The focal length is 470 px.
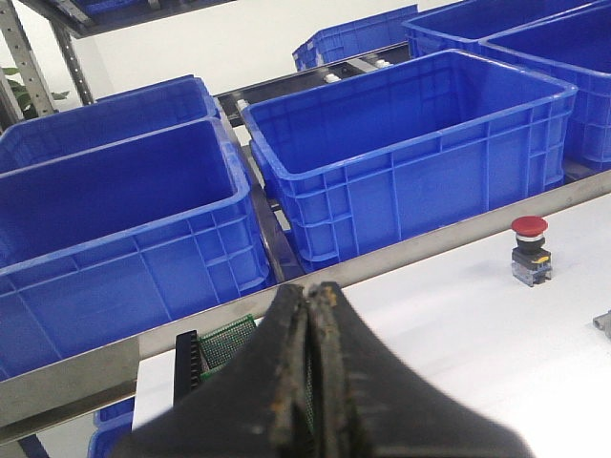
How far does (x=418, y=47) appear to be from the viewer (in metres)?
1.134

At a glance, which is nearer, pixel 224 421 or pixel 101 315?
pixel 224 421

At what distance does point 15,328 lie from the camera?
1.827ft

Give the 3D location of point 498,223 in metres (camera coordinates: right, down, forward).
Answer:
(0.283, 0.023, 0.692)

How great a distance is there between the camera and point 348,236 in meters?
0.640

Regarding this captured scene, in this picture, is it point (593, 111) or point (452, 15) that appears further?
point (452, 15)

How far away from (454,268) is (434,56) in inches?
17.78

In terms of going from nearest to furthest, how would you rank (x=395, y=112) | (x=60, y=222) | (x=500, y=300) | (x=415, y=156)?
(x=500, y=300)
(x=415, y=156)
(x=60, y=222)
(x=395, y=112)

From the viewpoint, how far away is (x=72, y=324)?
578 mm

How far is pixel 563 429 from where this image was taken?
392 mm

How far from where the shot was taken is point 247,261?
2.008ft

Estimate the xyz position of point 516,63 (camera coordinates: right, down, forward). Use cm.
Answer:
(36.1, -24.9, 81.2)

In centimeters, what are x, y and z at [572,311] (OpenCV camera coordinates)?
(28.9, 11.3, 51.3)

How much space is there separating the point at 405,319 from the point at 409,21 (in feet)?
2.968

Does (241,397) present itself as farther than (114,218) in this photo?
No

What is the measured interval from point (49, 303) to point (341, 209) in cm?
37.0

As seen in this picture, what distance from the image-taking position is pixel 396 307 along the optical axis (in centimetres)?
58.8

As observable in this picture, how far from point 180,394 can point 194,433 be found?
37.5 cm

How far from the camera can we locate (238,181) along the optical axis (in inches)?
23.47

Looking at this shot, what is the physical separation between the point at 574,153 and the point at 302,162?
461mm

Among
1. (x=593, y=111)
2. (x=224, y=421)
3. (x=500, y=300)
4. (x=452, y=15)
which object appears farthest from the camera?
(x=452, y=15)

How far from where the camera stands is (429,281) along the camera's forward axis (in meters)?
0.621

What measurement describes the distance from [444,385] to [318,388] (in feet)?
1.360
